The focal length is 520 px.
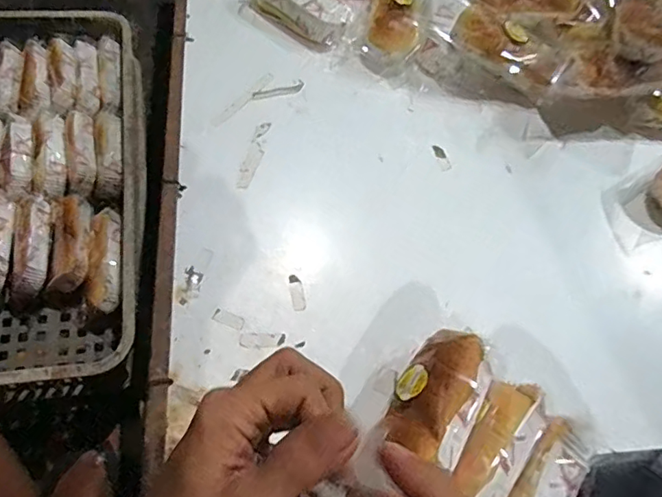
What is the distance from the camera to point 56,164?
673 millimetres

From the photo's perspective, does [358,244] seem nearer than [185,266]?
No

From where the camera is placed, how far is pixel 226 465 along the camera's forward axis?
0.726ft

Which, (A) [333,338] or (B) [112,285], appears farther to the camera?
(B) [112,285]

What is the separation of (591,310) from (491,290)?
0.101 meters

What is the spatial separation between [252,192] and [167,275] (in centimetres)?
13.8

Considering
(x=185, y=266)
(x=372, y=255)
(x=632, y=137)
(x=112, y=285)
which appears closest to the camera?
(x=185, y=266)

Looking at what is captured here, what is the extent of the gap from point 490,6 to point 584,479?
1.915 ft

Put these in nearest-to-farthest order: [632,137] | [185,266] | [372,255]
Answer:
1. [185,266]
2. [372,255]
3. [632,137]

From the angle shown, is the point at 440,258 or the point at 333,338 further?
the point at 440,258

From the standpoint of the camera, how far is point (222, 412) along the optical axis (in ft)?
0.755

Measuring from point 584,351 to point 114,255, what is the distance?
0.534 metres

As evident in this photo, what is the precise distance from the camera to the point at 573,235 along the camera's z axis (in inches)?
25.00

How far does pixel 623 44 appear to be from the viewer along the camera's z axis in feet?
2.130

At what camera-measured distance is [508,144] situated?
678mm

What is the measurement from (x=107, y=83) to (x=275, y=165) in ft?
1.210

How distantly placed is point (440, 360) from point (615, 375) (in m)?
0.197

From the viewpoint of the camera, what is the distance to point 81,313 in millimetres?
638

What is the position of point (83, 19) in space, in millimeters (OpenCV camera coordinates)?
(-412, -382, 787)

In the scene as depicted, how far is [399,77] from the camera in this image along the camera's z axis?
0.699 m

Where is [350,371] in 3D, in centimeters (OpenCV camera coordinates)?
(1.4, 11.4, 50.2)

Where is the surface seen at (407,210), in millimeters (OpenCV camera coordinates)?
(80, -44, 601)

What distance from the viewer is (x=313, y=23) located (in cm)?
67.7
